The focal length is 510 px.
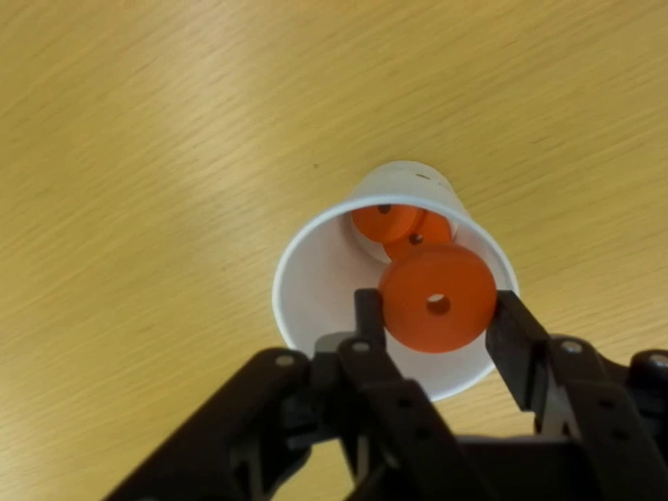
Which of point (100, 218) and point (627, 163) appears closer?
point (627, 163)

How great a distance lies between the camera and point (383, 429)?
0.089 m

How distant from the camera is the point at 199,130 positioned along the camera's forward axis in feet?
0.936

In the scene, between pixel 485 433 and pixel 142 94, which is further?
pixel 485 433

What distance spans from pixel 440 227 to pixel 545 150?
0.066 metres

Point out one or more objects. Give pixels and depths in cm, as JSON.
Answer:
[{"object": "pierced orange disc", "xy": [438, 307], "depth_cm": 16.5}]

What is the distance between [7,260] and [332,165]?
0.761ft

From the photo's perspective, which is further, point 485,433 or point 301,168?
point 485,433

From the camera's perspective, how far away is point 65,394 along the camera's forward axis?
387 mm

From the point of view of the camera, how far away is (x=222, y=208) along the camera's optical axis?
0.993 feet

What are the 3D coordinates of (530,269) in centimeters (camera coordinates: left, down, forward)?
(-11.1, 1.1, 28.7)

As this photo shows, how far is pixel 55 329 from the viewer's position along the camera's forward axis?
1.189 ft

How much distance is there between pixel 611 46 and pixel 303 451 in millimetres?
228

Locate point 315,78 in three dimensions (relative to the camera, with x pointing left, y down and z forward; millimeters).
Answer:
(9, -88, 264)

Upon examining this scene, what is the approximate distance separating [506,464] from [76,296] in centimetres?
33.0

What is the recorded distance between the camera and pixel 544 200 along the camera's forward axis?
0.882ft

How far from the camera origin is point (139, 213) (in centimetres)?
31.3

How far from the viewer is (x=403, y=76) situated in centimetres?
25.6
